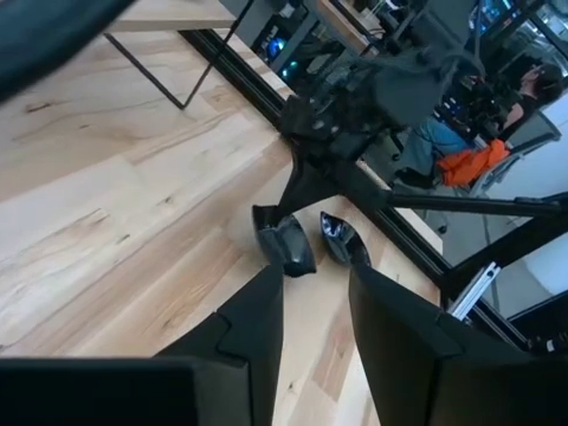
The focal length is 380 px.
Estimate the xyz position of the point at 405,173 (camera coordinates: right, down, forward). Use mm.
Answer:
(988, -322, 3120)

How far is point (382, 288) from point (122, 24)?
1.034 feet

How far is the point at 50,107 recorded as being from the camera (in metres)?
0.400

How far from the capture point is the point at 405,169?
308.8 centimetres

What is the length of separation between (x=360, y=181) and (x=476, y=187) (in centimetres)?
287.5

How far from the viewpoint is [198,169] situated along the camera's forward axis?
0.490m

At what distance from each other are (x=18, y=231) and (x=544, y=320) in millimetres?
3100

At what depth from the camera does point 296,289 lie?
1.533ft

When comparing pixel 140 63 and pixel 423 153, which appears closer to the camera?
pixel 140 63

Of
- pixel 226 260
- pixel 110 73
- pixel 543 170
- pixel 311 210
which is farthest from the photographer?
pixel 543 170

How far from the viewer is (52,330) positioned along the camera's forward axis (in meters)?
0.279

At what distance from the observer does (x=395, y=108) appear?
0.357 m

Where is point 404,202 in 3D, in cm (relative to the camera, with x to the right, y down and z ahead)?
(20.6, -1.7, 65.8)

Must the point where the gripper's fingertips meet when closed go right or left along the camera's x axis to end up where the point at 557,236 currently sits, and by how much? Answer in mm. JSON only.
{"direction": "right", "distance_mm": 412}

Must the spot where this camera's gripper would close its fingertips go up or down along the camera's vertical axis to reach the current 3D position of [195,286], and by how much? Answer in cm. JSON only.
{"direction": "down", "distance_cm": 5.3}

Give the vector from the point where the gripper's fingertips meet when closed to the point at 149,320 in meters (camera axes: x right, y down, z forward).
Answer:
(-0.126, 0.072, 0.220)

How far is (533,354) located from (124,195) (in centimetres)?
77.4

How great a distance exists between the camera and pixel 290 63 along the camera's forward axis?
2.131m

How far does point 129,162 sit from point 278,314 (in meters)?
0.385

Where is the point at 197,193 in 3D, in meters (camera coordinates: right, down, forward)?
(-0.105, -0.023, 0.462)

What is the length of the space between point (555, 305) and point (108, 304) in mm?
3050

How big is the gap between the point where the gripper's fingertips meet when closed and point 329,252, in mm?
451

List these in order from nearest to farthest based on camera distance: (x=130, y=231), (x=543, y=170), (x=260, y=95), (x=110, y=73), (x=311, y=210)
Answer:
1. (x=130, y=231)
2. (x=110, y=73)
3. (x=311, y=210)
4. (x=260, y=95)
5. (x=543, y=170)

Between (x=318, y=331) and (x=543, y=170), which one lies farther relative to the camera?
(x=543, y=170)

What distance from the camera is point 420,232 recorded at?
79.7 cm

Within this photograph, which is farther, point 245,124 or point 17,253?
point 245,124

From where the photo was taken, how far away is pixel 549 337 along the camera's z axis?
0.727 m
